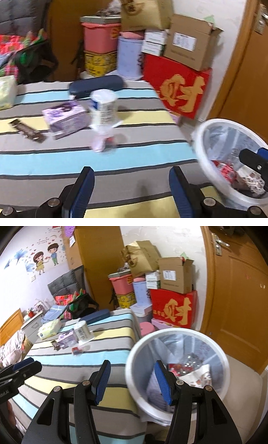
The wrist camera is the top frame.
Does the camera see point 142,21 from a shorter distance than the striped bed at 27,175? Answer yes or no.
no
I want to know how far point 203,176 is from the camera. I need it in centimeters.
The camera is 23.7 centimeters from point 203,176.
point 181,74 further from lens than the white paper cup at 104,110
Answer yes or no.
yes
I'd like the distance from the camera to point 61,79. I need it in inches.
I'd say 41.1 inches.
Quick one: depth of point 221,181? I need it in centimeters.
Close to 22.1 centimeters.
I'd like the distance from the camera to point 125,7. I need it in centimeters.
The camera is 81.2 centimeters from point 125,7.
